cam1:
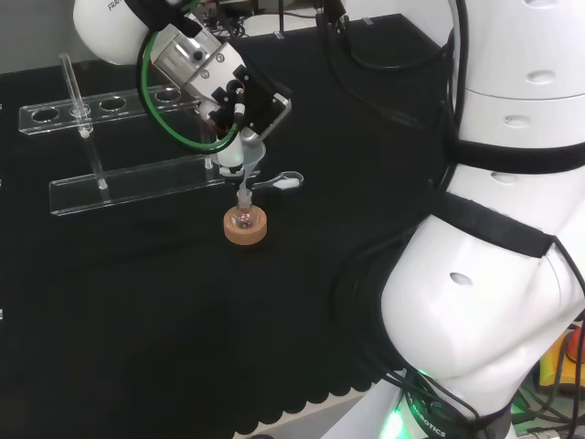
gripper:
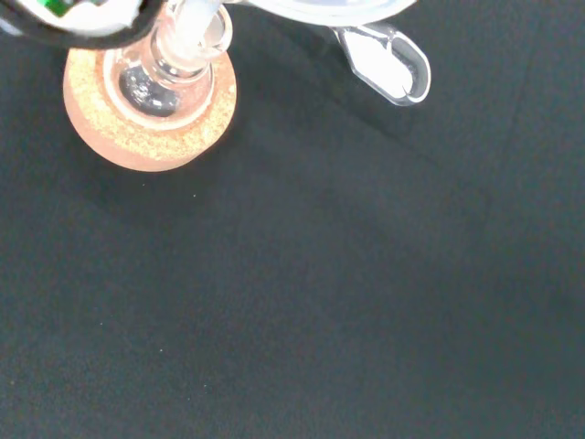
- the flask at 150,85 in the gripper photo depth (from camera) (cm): 26.0
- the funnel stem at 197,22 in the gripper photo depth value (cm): 21.2
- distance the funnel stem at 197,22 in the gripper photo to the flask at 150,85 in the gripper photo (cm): 5.7
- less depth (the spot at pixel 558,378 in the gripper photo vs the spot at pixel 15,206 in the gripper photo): spot at pixel 15,206 in the gripper photo
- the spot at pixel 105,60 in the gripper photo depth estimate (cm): 25.6
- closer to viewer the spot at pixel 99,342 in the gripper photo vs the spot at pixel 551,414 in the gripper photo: spot at pixel 99,342 in the gripper photo
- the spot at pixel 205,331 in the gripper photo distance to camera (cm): 29.3
